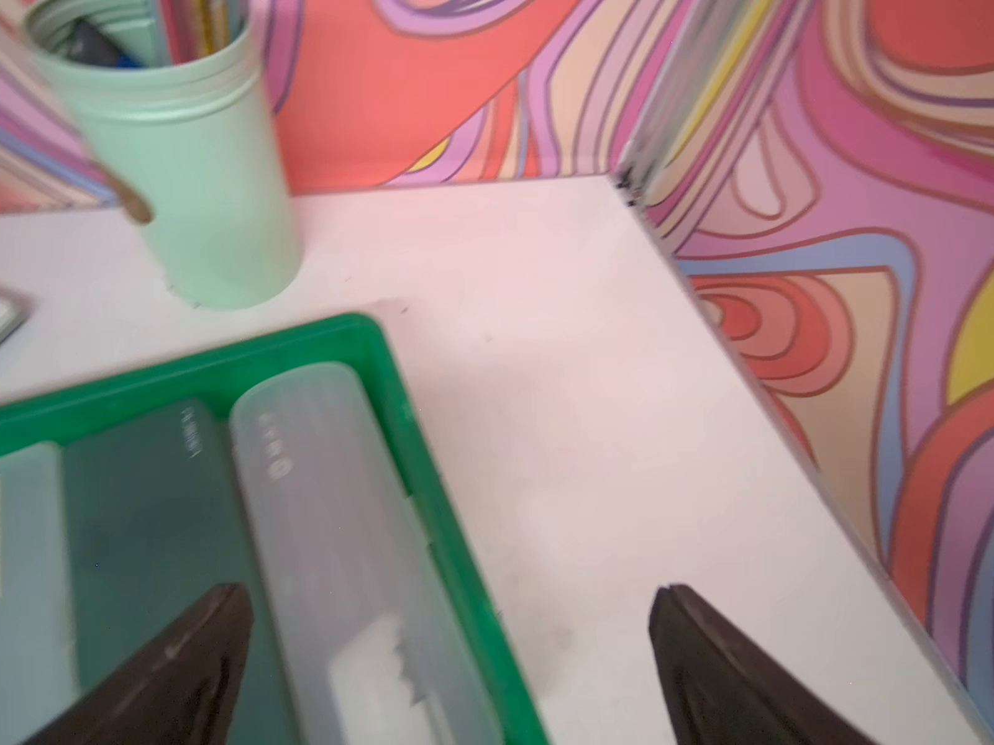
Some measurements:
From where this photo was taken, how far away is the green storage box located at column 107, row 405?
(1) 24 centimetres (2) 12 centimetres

(1)

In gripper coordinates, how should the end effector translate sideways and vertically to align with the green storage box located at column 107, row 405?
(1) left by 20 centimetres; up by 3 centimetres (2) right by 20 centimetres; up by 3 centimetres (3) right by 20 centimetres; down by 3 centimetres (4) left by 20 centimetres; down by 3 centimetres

(4)

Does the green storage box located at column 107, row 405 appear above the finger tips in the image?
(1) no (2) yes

(2)

